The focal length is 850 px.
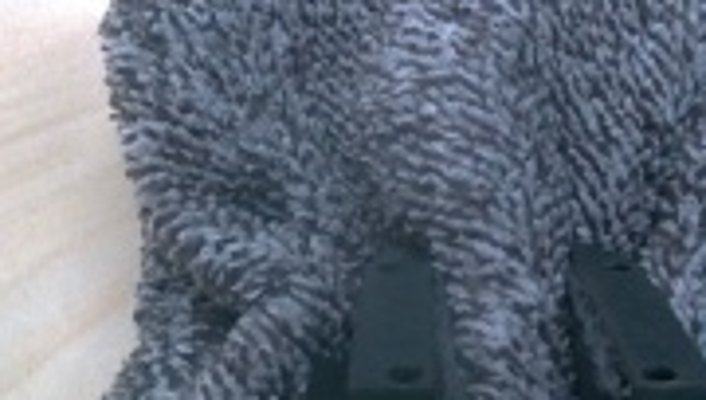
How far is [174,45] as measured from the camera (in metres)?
0.095

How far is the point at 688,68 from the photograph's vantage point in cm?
9.5

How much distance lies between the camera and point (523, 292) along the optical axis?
0.267ft

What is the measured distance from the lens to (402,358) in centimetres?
7.1

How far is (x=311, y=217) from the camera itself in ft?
0.294

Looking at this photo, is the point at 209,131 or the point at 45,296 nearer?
the point at 209,131

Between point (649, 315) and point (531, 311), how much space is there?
11mm

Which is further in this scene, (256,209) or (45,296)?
(45,296)

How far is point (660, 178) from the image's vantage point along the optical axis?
0.092 meters

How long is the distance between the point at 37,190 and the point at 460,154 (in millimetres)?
78

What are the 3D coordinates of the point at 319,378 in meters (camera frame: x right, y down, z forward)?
(-0.003, 0.017, 0.079)

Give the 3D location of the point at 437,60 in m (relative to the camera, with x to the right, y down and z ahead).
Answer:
(0.009, -0.014, 0.090)

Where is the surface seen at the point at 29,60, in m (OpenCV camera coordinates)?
(-0.054, -0.023, 0.149)

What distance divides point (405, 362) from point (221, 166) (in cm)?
3.3

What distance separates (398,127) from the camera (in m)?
0.087

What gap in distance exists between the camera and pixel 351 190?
0.295 ft

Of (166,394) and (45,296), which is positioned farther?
(45,296)

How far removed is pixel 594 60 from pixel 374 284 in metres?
0.036

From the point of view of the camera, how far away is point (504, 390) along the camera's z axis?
7.7cm

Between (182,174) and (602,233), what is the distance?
0.148ft

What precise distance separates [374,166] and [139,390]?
1.39 inches
